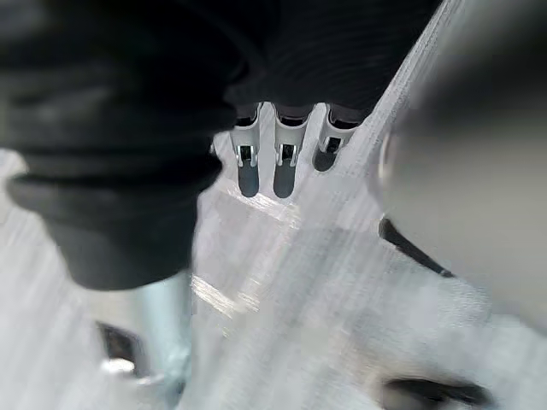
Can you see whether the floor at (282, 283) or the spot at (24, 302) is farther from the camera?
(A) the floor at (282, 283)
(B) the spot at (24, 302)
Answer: (B) the spot at (24, 302)
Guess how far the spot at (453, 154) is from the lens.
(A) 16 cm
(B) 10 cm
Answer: (A) 16 cm
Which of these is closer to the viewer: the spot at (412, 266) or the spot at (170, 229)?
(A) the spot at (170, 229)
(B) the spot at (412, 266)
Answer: (A) the spot at (170, 229)
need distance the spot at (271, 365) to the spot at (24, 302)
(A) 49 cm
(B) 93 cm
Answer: (B) 93 cm
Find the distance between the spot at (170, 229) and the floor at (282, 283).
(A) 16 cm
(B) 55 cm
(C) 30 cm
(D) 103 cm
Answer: (B) 55 cm
